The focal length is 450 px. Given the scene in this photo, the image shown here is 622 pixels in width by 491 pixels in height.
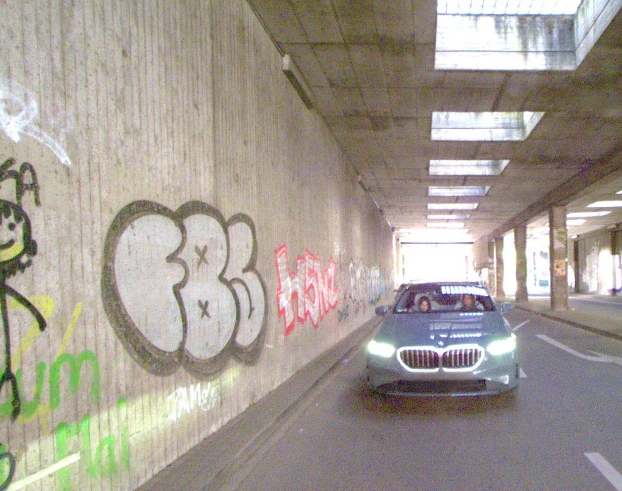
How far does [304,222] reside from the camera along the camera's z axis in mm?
8324

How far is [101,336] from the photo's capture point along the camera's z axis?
3.36 m

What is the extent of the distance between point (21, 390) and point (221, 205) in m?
2.73

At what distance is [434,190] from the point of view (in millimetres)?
18121

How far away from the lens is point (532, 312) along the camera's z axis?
55.0 ft

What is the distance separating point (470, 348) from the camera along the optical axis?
480cm

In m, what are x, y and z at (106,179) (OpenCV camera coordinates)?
(-1.29, -0.42, 3.56)

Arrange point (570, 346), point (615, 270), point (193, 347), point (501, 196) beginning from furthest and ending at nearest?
point (615, 270) → point (501, 196) → point (570, 346) → point (193, 347)

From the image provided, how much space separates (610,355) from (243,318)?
22.9 feet

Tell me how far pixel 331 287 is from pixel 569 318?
29.1ft

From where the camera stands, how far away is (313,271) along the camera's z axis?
8895 millimetres

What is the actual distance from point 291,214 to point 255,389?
293 centimetres

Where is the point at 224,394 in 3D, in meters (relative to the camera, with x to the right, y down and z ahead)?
(-0.84, 1.56, 4.98)

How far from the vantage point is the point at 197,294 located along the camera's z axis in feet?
15.1

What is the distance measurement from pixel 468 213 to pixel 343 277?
12406 mm

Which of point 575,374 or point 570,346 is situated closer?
point 575,374

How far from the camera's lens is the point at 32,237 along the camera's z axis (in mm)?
2962

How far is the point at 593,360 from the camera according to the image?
24.1ft

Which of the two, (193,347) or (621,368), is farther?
(621,368)

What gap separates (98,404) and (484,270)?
118ft

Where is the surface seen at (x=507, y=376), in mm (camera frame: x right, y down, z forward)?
(2173, 1449, 4554)

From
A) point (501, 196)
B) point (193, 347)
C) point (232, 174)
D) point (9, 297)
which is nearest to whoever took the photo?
point (9, 297)

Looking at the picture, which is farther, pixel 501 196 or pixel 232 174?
pixel 501 196
